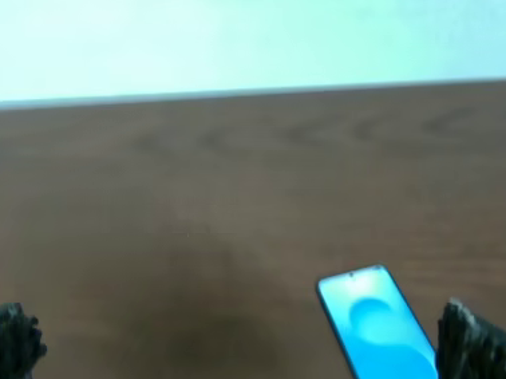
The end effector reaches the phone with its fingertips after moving 12.4 centimeters to the right, 21.7 centimeters down and 20.0 centimeters forward.
